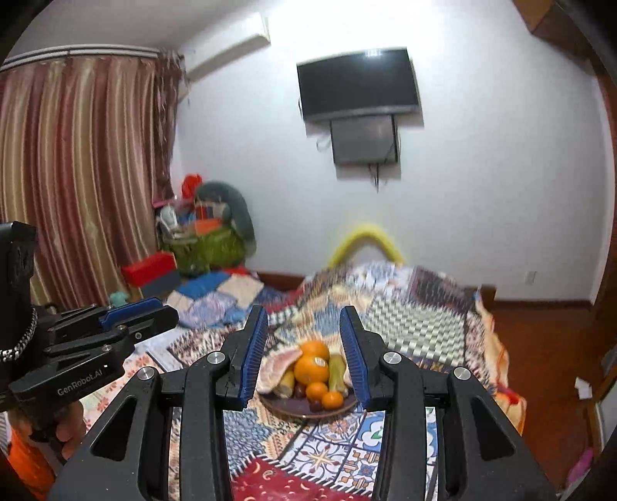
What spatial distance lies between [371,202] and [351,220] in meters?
0.182

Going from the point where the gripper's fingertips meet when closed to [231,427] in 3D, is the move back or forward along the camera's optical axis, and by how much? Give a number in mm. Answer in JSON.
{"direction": "forward", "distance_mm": 167}

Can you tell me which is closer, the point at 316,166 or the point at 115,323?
the point at 115,323

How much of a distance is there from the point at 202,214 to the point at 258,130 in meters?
0.766

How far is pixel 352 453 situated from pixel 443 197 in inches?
55.73

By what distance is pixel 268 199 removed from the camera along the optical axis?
174.3 centimetres

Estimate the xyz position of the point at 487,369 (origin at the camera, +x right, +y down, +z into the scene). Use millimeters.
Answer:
(410, 251, 361)

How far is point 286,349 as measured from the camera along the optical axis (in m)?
0.421

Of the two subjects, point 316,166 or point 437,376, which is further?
point 316,166

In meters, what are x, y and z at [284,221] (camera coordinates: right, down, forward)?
(-0.126, -0.248, 1.752)

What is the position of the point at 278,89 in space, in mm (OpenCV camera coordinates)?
(-163, -1178, 1398)

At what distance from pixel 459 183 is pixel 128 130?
2443 mm

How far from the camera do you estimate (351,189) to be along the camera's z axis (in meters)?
1.468

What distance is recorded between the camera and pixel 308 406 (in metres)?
0.336

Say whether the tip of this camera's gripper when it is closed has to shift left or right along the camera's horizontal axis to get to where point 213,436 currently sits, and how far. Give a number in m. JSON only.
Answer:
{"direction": "left", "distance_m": 0.024}

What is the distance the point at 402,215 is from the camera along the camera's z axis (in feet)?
4.548

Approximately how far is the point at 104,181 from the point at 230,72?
134.0cm

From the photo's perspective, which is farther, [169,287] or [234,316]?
[169,287]

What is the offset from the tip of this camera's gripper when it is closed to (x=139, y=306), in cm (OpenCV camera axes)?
(-13.7, 0.6, 3.4)

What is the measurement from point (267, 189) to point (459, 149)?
4.435ft

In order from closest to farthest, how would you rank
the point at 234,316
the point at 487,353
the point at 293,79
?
the point at 487,353 < the point at 234,316 < the point at 293,79

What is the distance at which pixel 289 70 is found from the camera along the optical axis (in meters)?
1.307

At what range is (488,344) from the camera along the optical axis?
17.17 inches

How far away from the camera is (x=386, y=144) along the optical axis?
1.205 m

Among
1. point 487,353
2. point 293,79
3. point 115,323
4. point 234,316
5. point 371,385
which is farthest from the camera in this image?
point 293,79

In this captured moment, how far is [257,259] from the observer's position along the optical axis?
6.530 feet

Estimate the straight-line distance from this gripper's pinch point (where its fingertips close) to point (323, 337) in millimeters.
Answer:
435
